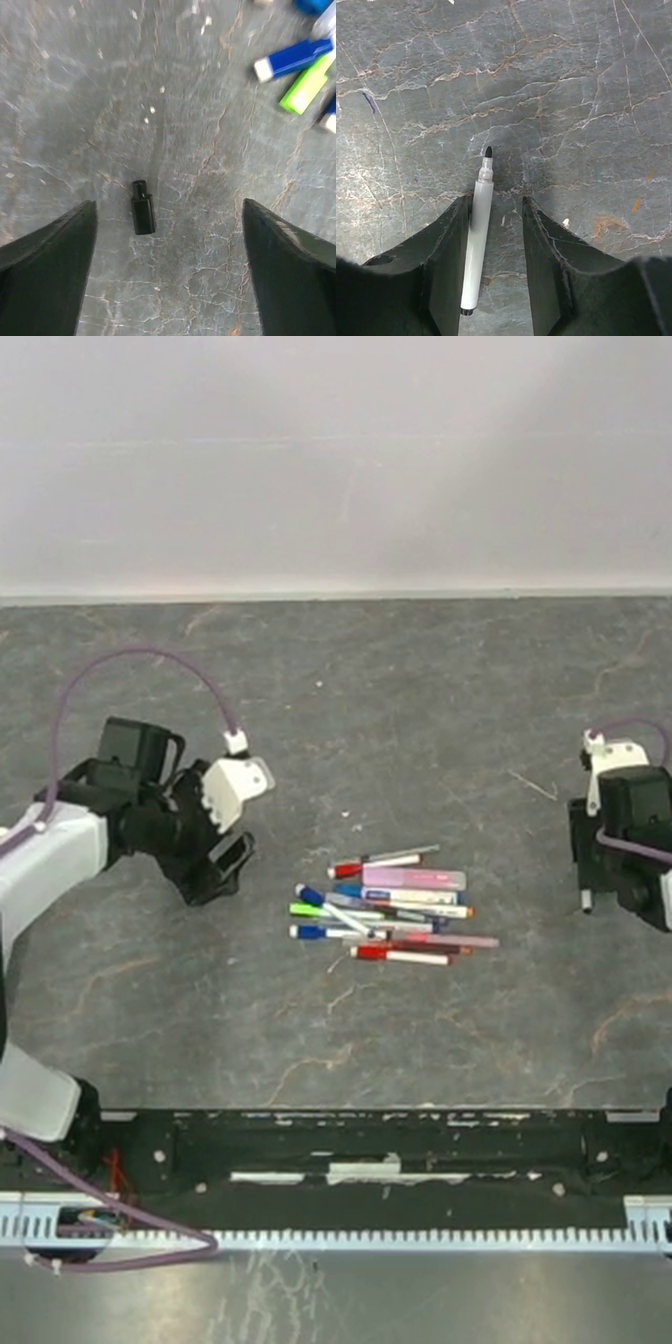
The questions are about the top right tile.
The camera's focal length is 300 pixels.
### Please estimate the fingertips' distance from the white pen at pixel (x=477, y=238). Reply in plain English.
I'd put it at 2 cm.

